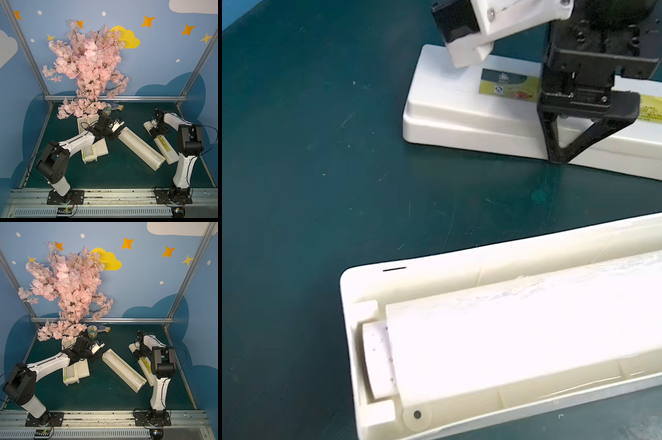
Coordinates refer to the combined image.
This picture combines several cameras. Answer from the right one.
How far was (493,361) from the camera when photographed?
0.17m

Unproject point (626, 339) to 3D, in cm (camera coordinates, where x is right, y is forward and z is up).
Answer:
(10.3, 19.2, -6.3)

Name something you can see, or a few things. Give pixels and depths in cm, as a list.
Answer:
- open dispenser (471, 421): 18.5 cm

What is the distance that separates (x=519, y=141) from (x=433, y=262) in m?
0.15

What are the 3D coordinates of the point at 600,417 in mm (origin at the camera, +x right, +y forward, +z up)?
(100, 210, -117)

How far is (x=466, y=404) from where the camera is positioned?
184 millimetres

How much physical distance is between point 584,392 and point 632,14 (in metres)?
0.21

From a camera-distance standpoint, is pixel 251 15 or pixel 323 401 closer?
pixel 323 401

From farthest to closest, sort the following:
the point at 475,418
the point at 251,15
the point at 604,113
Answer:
the point at 251,15 > the point at 604,113 > the point at 475,418

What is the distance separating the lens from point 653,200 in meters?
0.30

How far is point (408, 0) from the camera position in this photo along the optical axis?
0.44 meters

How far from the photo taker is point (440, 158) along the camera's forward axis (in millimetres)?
315

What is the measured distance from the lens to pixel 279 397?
0.669 feet

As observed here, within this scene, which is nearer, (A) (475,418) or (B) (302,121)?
(A) (475,418)

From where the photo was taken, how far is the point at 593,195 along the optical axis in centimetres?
30.3

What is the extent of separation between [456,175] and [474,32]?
9.6cm

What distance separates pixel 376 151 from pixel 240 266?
14.2cm

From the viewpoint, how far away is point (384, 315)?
0.20 meters
